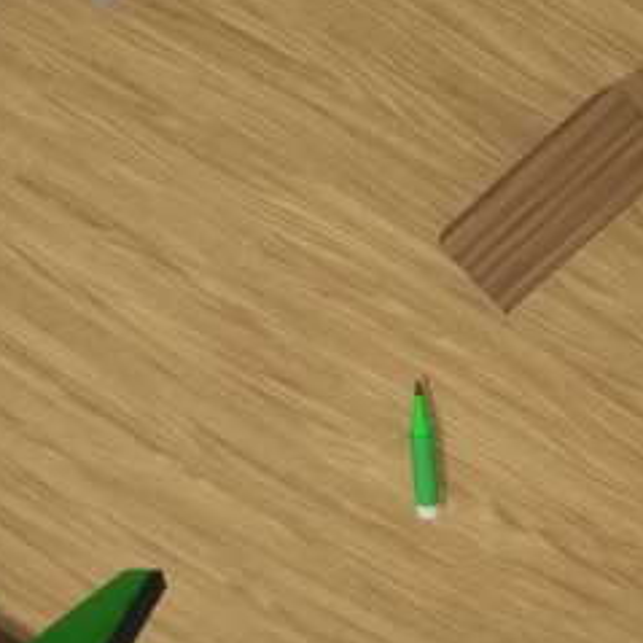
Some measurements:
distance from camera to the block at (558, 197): 33.1 cm
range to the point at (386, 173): 39.5 cm
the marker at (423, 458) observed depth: 42.2 cm
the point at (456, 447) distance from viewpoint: 43.3 cm
